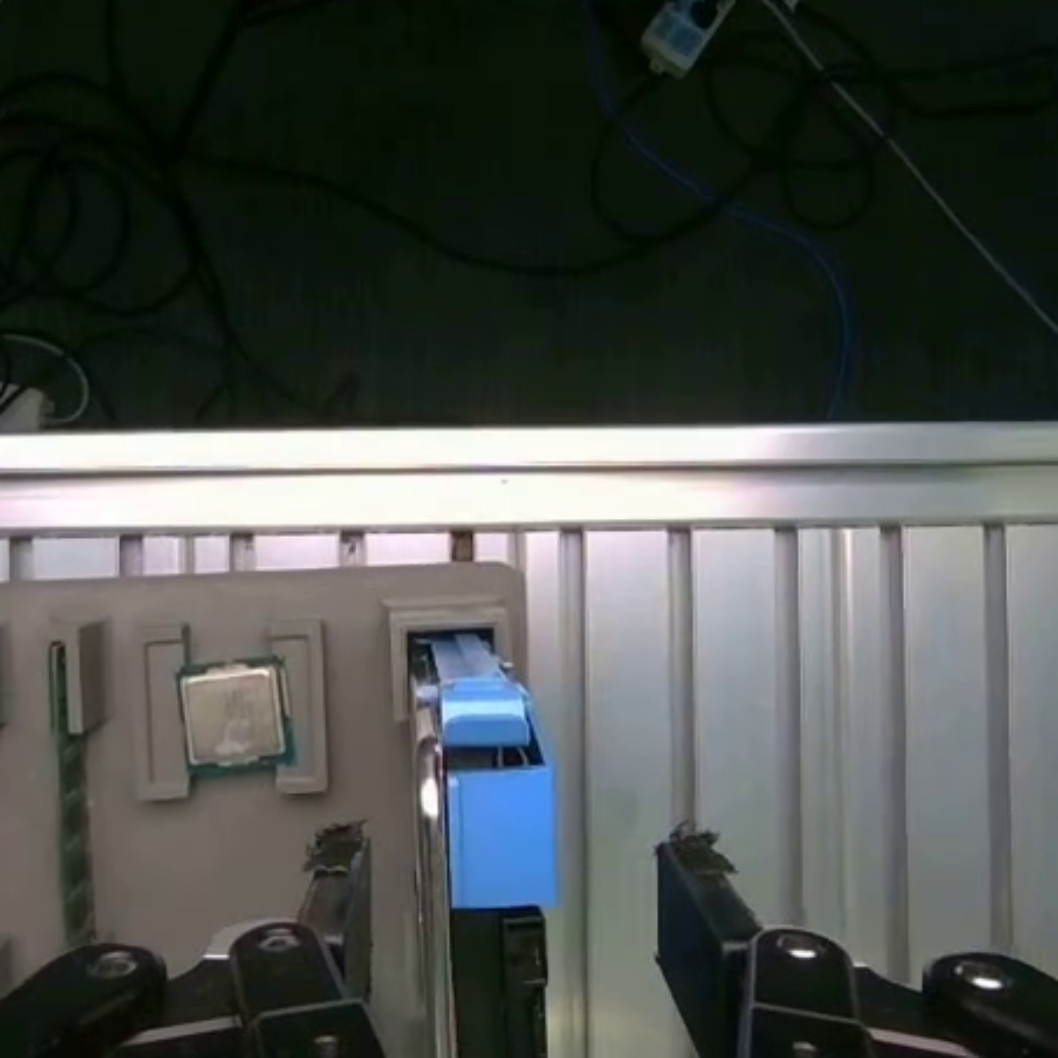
With image x growing to the right, if the target is the processor chip near column 228, row 712 and the gripper is at the disk, is the error (target x minus gripper x) negative or positive?
a) positive
b) negative
b) negative
Suppose the picture is mirrored top-to-bottom. Is the disk then to the left or right of the processor chip near column 228, row 712?
a) left
b) right
b) right
At a constant speed, which of the processor chip near column 228, row 712 or the disk would the camera reach sooner if heading straight for it?
a) the processor chip
b) the disk
b) the disk
